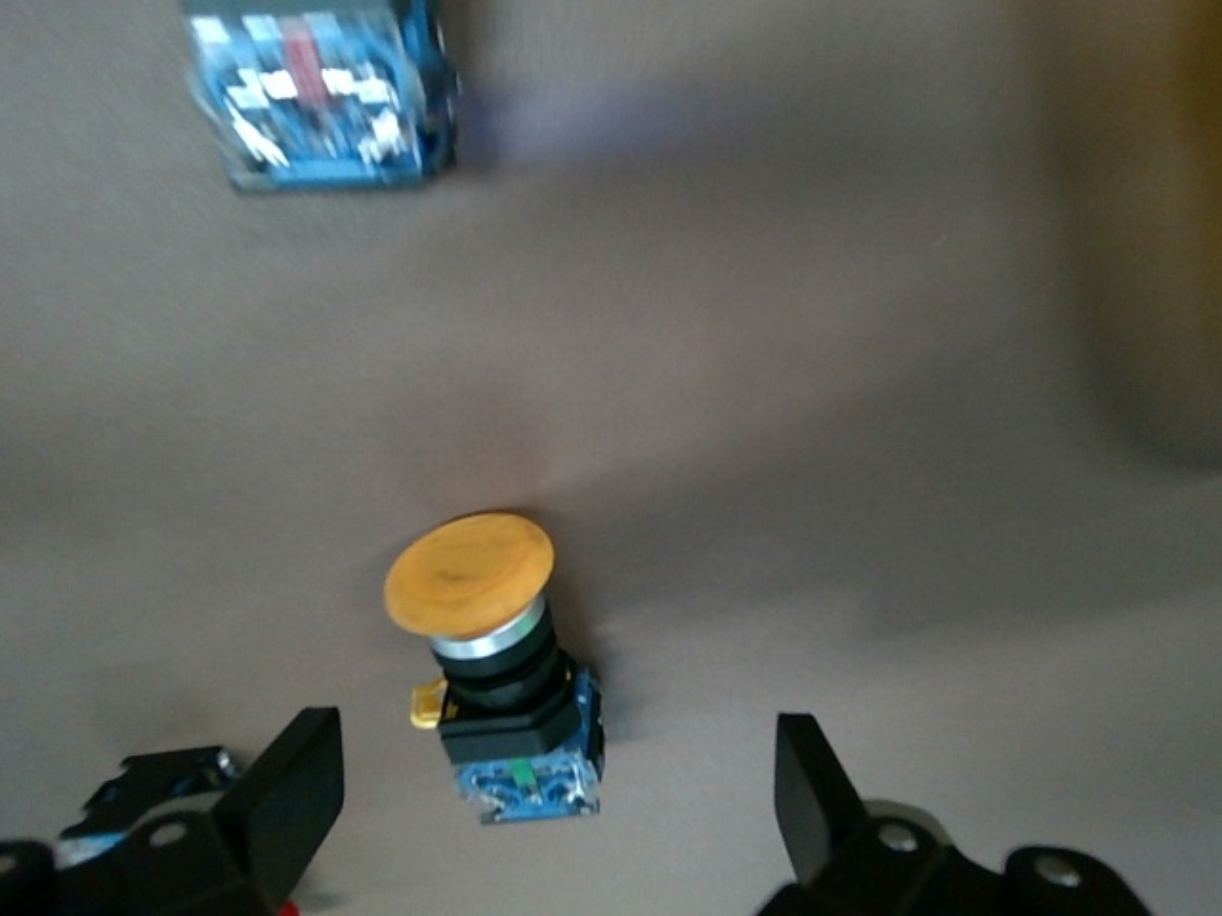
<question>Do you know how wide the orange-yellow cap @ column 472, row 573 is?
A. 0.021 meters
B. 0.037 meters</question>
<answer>B</answer>
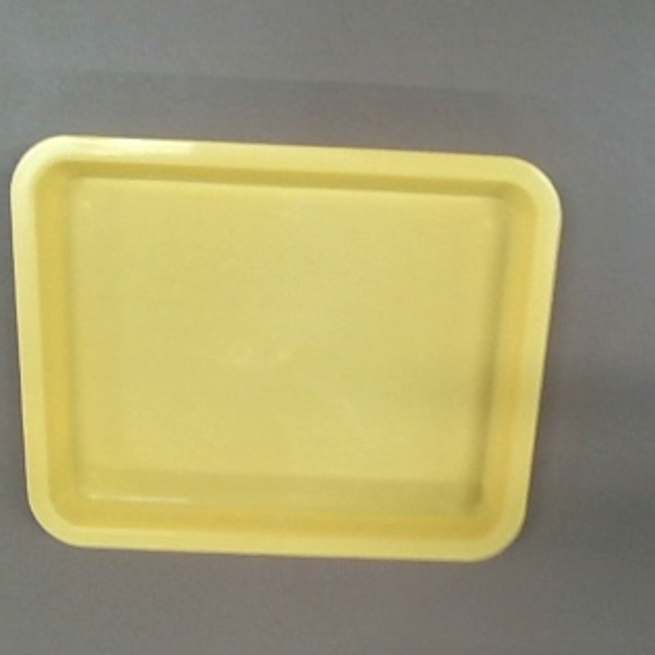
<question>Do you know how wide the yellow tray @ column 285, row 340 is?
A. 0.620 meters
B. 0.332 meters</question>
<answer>B</answer>
